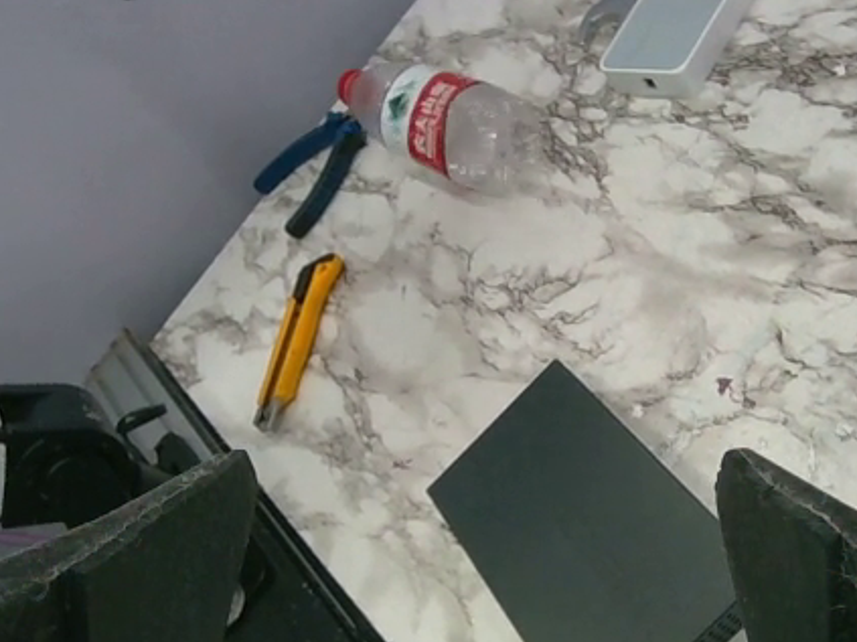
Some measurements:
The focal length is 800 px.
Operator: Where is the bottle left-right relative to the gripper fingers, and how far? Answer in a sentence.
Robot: The TCP must translate sideways to align with the bottle, by 1.9 centimetres to the left.
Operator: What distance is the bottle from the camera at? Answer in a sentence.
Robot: The bottle appears at a camera distance of 54.4 centimetres.
